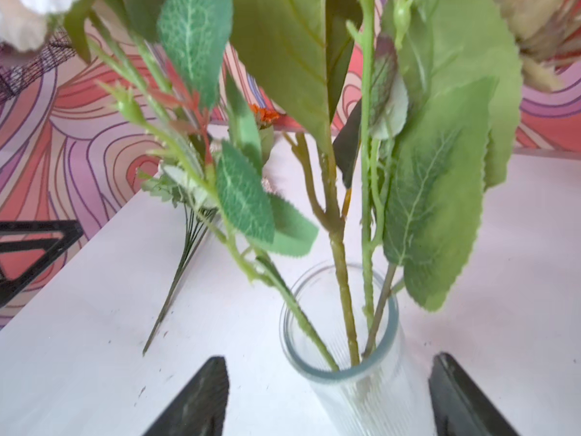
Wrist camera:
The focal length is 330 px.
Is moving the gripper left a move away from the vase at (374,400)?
Yep.

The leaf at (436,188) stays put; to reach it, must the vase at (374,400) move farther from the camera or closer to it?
Closer.

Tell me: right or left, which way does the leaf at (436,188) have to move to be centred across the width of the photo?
Left.

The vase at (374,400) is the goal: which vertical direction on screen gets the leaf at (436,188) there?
Down.

